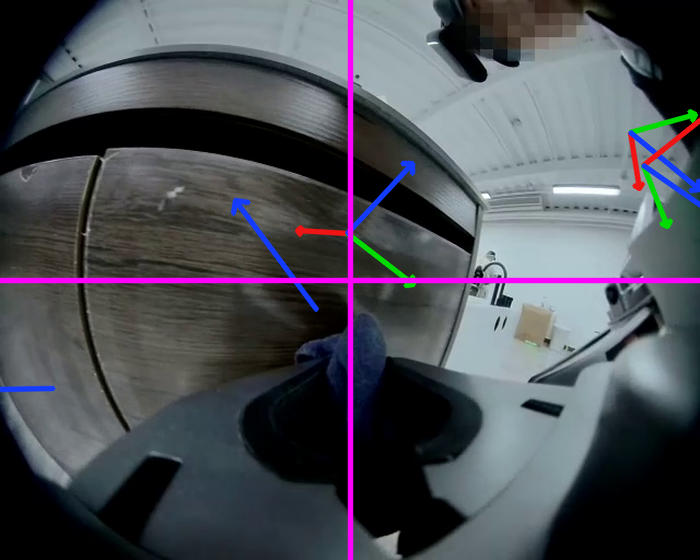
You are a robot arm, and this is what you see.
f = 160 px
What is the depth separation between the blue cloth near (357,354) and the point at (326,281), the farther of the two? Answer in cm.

2.9 centimeters

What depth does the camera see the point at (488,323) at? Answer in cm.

79.2 centimeters

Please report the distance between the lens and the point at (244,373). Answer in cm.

9.3 centimeters

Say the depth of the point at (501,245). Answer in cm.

314.6 centimeters

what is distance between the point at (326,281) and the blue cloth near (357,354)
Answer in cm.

5.1 centimeters

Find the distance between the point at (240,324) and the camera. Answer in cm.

8.8 centimeters

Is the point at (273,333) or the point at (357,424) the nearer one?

The point at (357,424)

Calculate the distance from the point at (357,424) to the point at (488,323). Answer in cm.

108.2 centimeters

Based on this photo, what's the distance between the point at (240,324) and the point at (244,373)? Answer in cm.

3.8 centimeters

